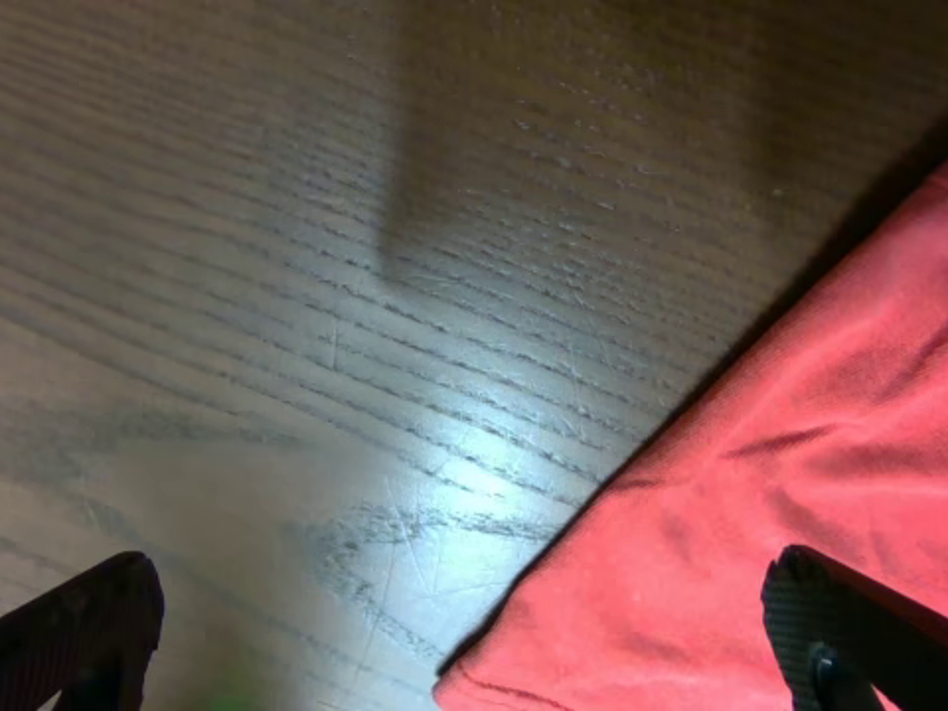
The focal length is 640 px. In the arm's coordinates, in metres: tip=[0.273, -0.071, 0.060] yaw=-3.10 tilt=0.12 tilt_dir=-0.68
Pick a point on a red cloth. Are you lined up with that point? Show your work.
Red cloth: pixel (881, 445)
Where the gripper would land: (485, 385)
Offset right in the image ≈ 0.097 m
Offset up in the image ≈ -0.010 m
Image right, in the arm's axes = (cos(yaw), sin(yaw)) = (cos(-3.10), sin(-3.10)) = (-0.999, -0.042)
Image up, in the arm's axes = (-sin(yaw), cos(yaw)) = (0.042, -0.999)
Move = offset right × image right + offset up × image up = 0.097 × (-0.999, -0.042) + (-0.010) × (0.042, -0.999) = (-0.097, 0.006) m
New position = tip + move = (0.273, -0.071) + (-0.097, 0.006) = (0.176, -0.065) m
Distance to move = √((-0.097)² + 0.006²) = 0.097 m
Lined up (within 0.02 m)? 0.097 ≥ 0.02, so no
